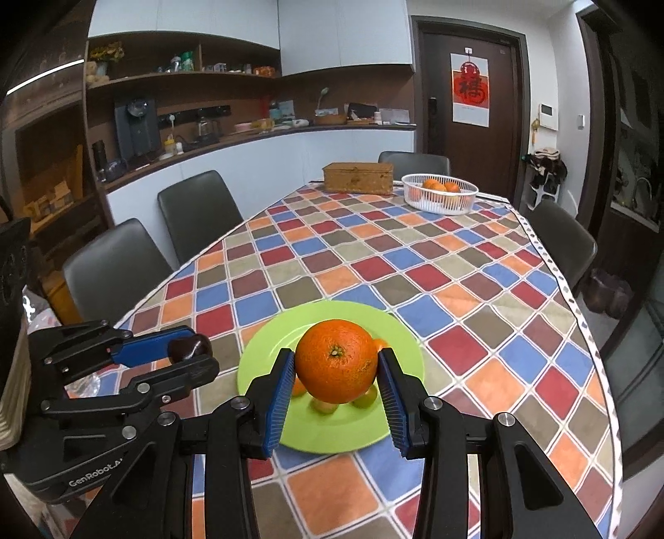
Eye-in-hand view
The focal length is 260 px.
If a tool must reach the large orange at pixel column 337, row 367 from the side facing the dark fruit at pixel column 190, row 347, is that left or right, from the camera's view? left
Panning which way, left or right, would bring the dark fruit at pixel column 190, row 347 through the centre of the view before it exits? left
